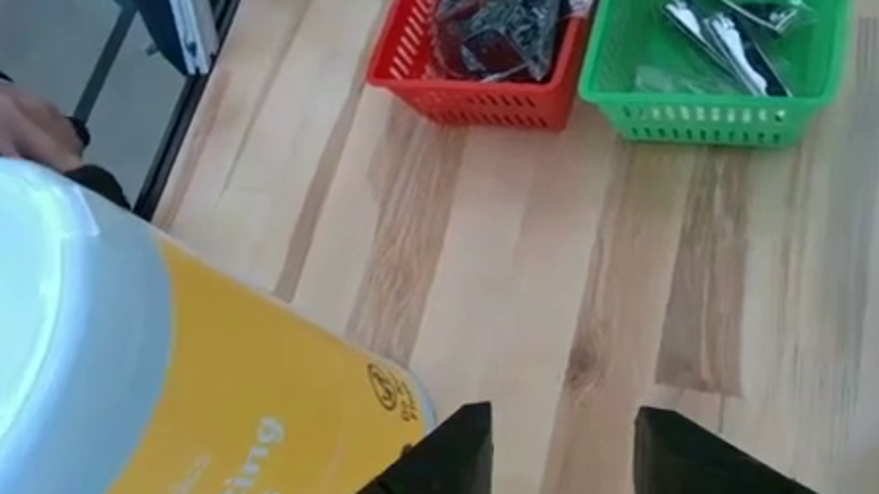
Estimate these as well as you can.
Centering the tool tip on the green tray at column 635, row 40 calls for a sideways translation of 0.063 meters right.
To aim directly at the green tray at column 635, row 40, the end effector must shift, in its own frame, up.
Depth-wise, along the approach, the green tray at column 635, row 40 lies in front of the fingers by 0.292 meters.
